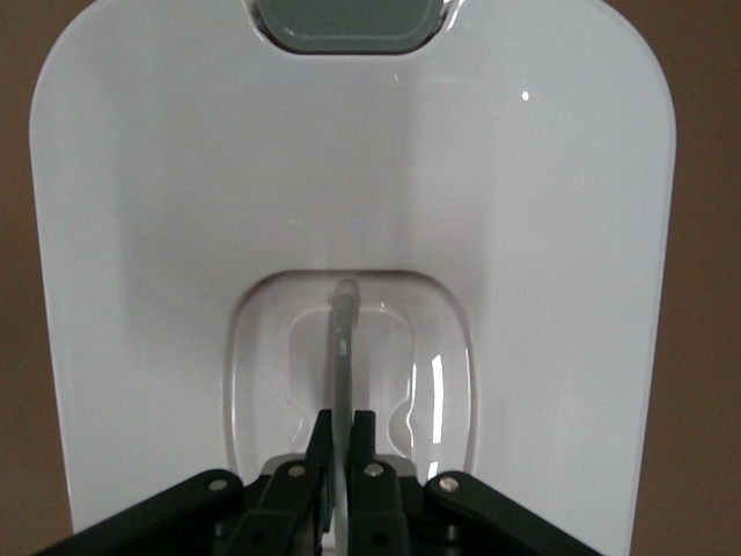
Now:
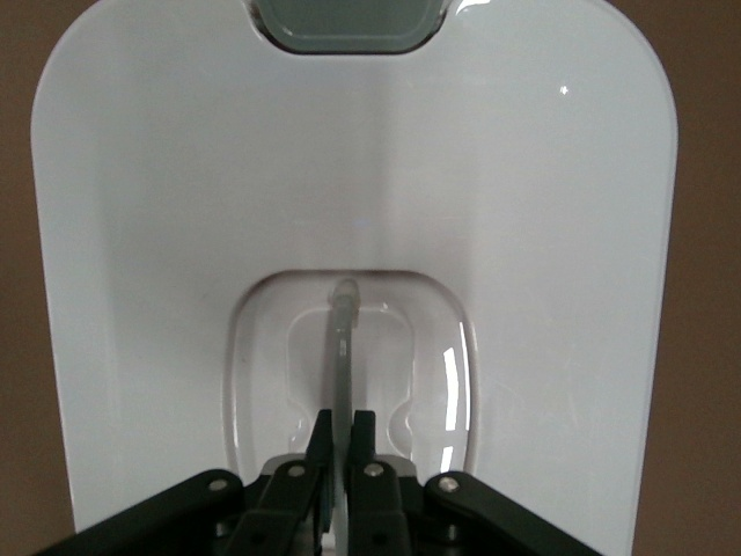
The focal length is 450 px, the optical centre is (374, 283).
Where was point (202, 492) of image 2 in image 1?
on the gripper
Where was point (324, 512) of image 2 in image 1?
on the gripper
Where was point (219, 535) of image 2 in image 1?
on the gripper
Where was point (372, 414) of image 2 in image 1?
on the gripper
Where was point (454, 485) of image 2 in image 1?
on the gripper
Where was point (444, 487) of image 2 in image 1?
on the gripper
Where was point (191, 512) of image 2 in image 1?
on the gripper
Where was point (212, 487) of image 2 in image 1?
on the gripper
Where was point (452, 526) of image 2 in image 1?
on the gripper
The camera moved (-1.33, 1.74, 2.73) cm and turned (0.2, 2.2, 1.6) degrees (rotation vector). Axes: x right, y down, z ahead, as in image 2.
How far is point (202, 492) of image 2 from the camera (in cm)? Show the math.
In image 1: it moves with the camera, so can't triangulate
Depth by eye ≈ 10.7 cm
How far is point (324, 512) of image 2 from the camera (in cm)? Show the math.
In image 1: it moves with the camera, so can't triangulate
Depth by eye ≈ 12.8 cm
